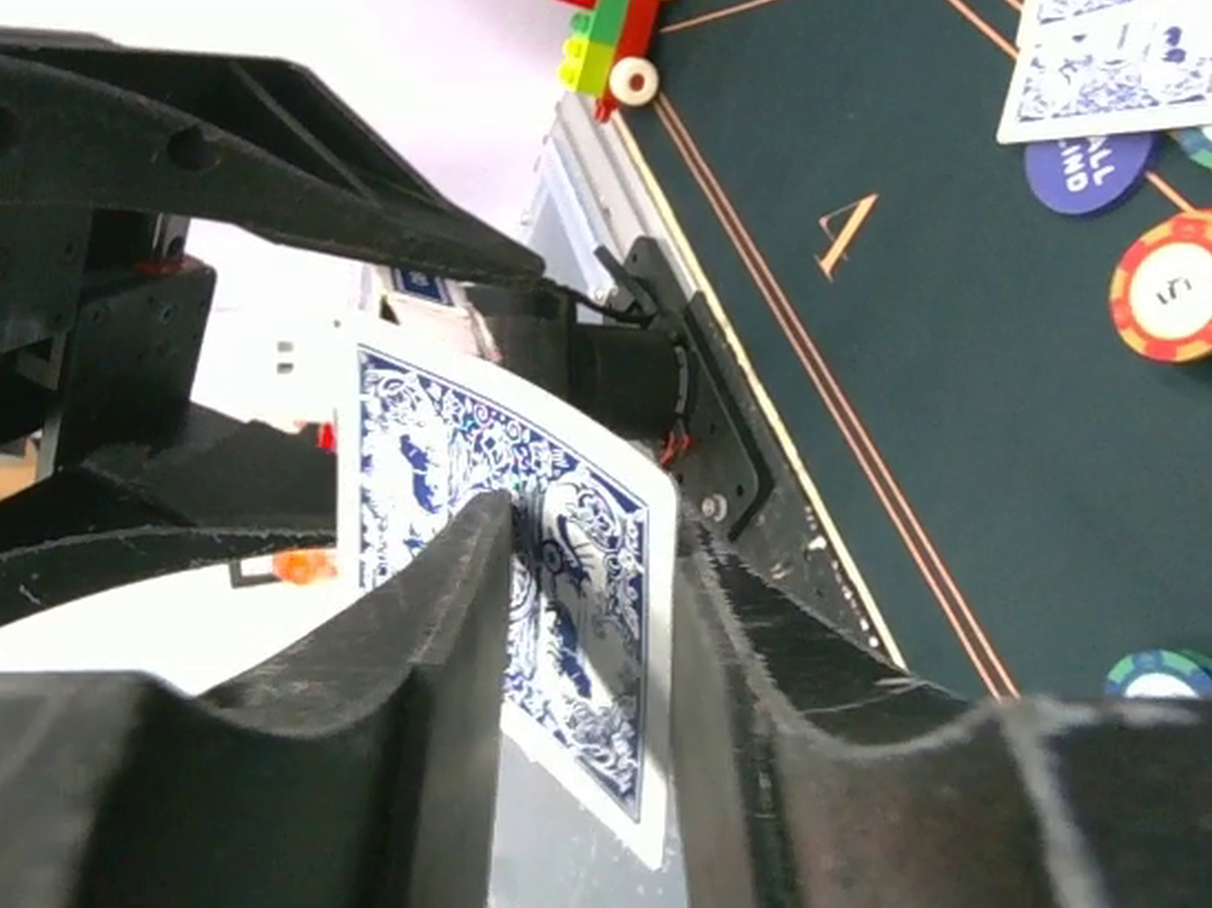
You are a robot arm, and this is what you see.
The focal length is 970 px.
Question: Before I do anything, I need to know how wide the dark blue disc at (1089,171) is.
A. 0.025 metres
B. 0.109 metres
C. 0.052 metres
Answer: A. 0.025 metres

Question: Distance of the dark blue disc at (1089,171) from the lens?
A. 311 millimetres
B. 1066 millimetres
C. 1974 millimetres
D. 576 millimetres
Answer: A. 311 millimetres

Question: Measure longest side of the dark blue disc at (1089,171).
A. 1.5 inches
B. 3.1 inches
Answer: A. 1.5 inches

